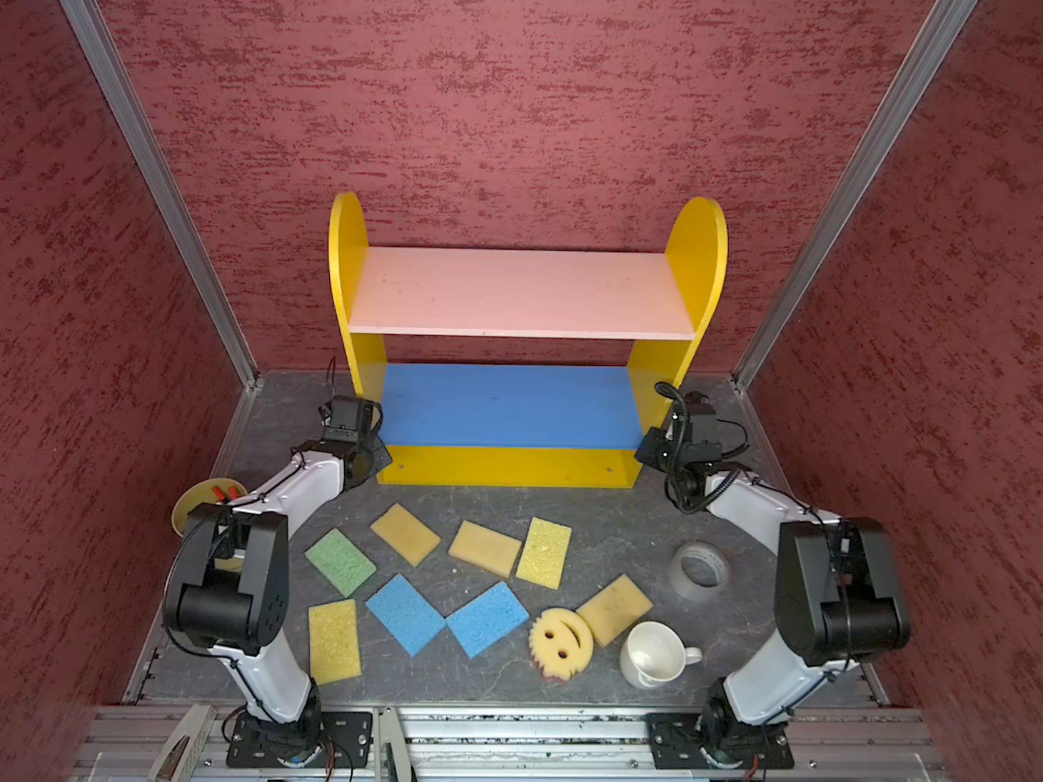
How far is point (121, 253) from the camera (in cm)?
82.5
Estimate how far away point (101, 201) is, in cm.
78.1
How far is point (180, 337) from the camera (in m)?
0.99
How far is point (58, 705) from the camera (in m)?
0.70
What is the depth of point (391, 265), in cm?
83.7
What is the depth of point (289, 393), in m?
1.20
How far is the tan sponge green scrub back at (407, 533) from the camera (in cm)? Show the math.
Opposite edges: (385, 511), (429, 555)
True span ≈ 11.6 cm
Span in the image = √((429 - 385)² + (555 - 511)²) = 62 px
Focal length ≈ 520 px
Depth = focal length · true span / span in the image = 520 · 11.6 / 62 = 97.3 cm
